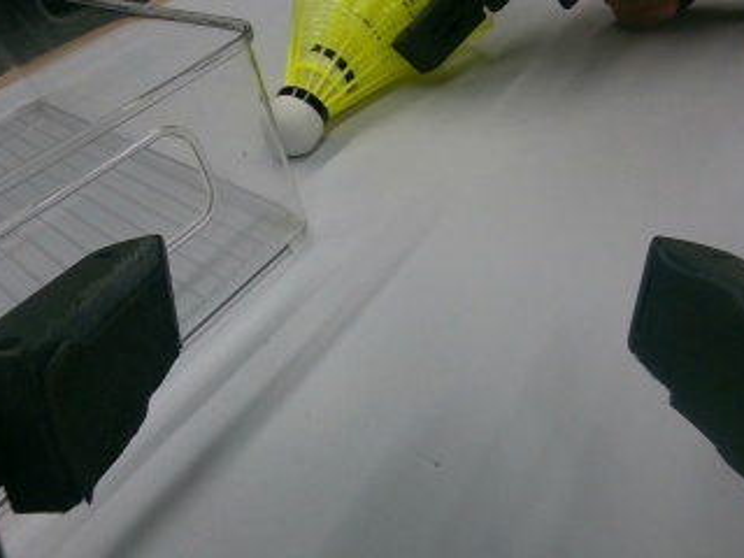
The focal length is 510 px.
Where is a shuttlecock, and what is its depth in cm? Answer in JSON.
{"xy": [347, 63], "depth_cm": 23.8}
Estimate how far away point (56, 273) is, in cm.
20.6
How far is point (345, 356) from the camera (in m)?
0.157
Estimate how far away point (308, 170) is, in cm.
22.9
